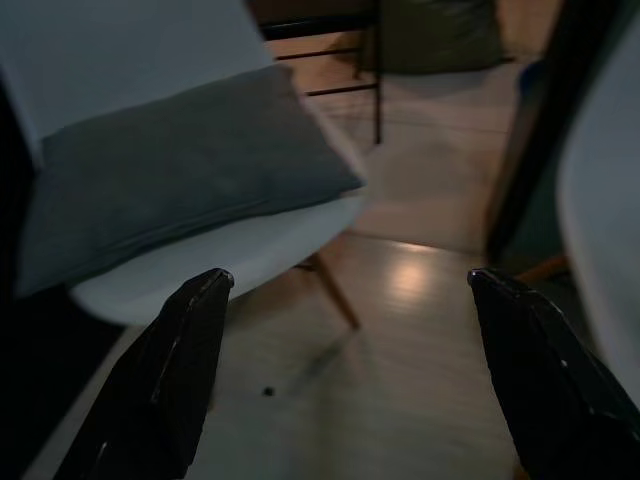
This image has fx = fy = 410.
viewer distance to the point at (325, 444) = 80.1 centimetres
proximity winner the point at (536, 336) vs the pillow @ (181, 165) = the point at (536, 336)
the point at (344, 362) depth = 88.8 centimetres
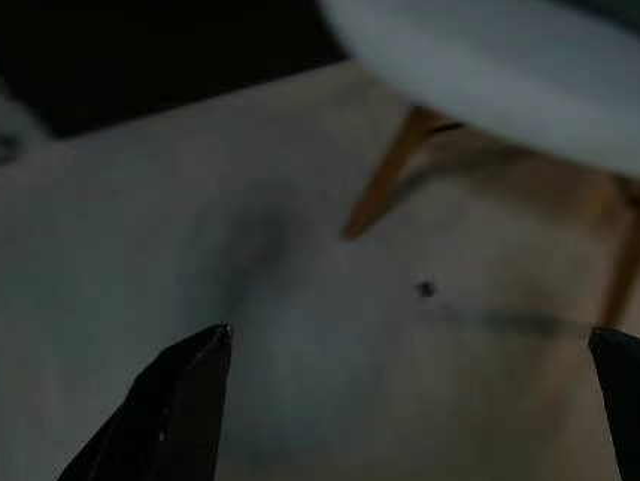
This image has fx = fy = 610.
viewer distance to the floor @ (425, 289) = 80.4 centimetres
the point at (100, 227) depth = 85.3 centimetres
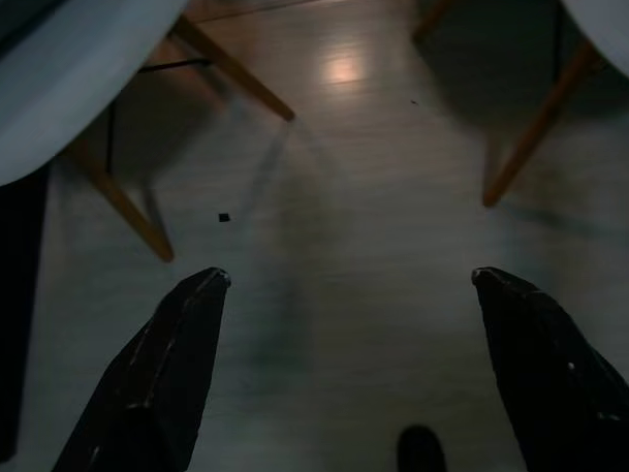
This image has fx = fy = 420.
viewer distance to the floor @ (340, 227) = 80.6 centimetres
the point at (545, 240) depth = 76.9 centimetres
